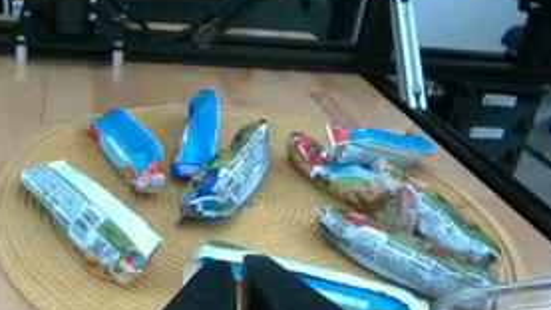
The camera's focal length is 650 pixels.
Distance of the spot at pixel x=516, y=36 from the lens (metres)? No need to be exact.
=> around 0.92 m
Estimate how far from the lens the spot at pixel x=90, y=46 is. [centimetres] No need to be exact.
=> around 72 cm
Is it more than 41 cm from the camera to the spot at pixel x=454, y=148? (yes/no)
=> yes
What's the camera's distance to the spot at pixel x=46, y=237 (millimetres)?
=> around 389 mm
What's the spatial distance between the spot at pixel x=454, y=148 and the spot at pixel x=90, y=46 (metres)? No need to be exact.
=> around 0.40 m
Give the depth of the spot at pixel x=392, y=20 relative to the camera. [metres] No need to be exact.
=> around 0.76 m
